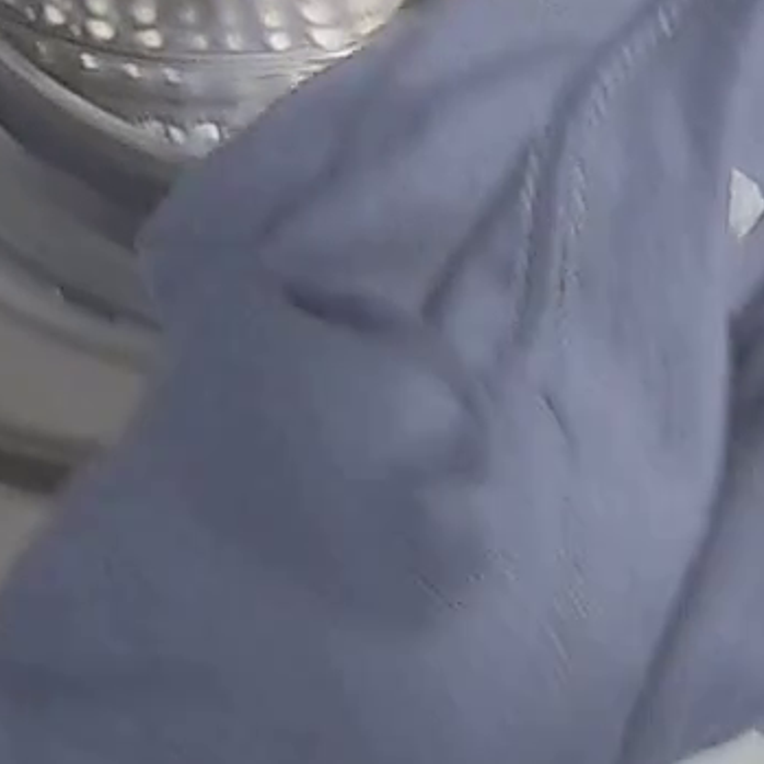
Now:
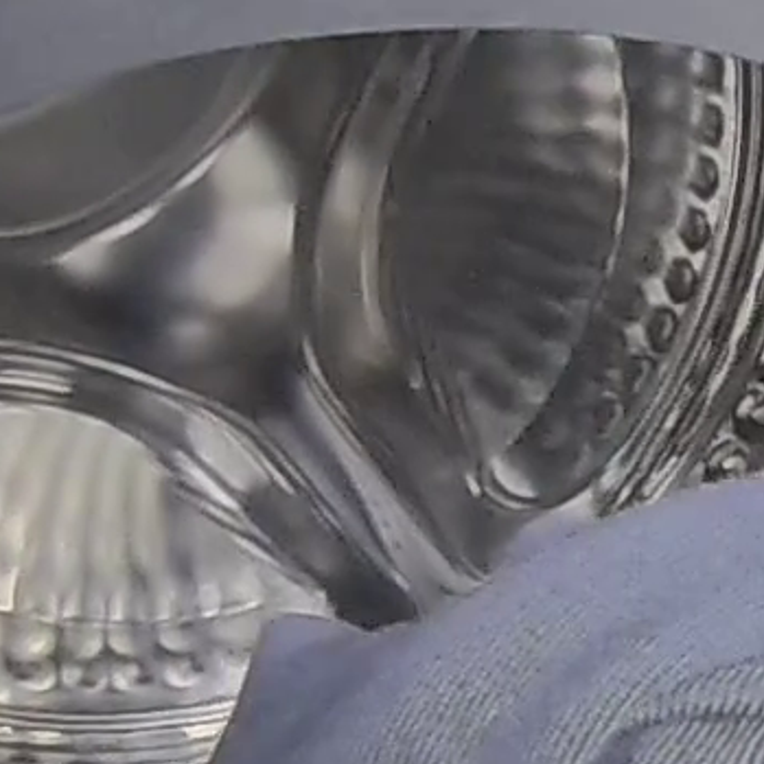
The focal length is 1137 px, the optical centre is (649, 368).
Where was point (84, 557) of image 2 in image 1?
out of view
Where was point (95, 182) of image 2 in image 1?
out of view
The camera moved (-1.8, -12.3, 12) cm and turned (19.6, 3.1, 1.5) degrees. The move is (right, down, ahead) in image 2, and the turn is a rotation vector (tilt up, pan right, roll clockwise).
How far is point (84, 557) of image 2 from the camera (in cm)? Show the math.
In image 1: out of view, so can't triangulate
Depth: about 41.8 cm
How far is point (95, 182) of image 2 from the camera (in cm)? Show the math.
In image 1: out of view, so can't triangulate
Depth: about 35.3 cm
